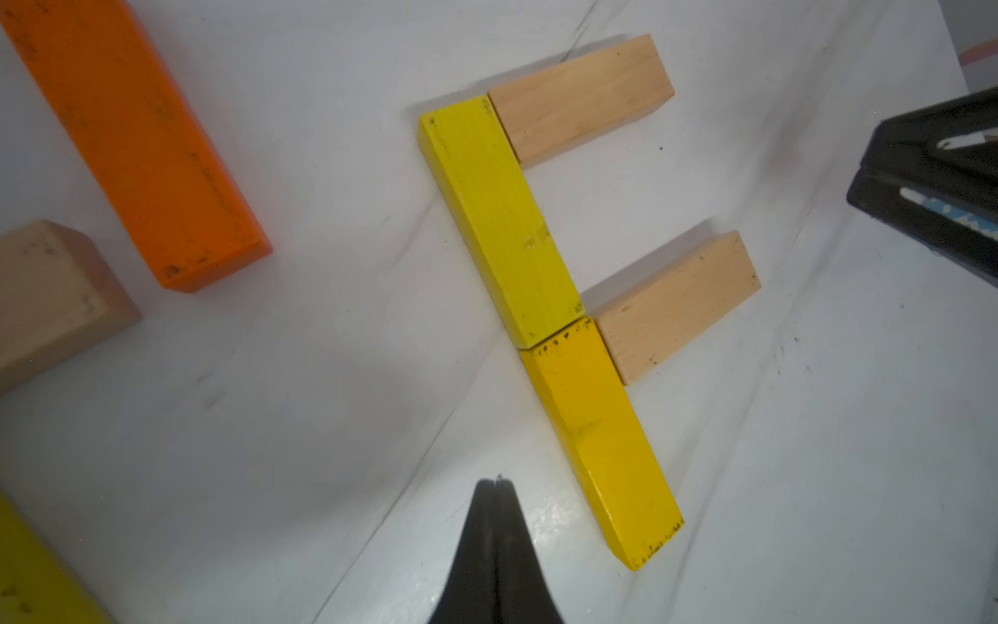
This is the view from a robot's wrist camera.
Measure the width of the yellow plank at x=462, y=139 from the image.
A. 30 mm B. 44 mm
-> A.
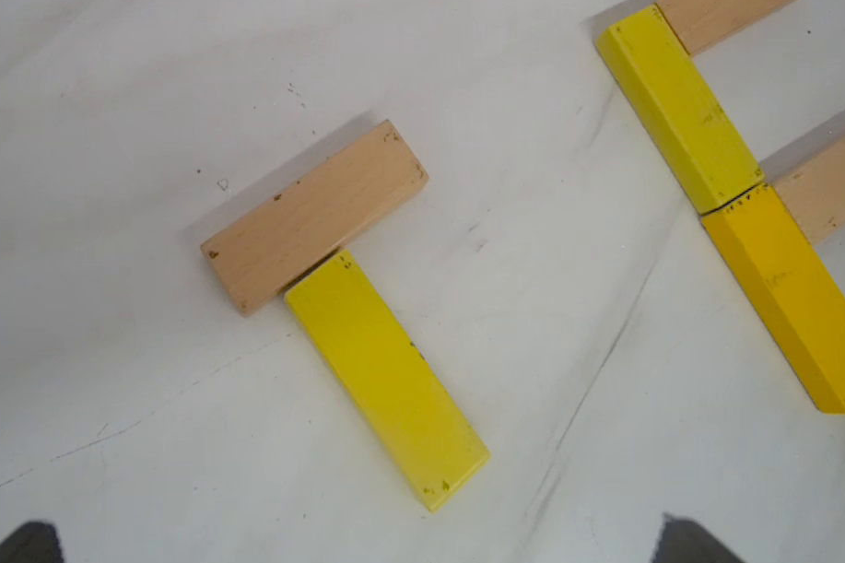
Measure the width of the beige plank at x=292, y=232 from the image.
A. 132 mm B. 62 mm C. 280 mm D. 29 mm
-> D.
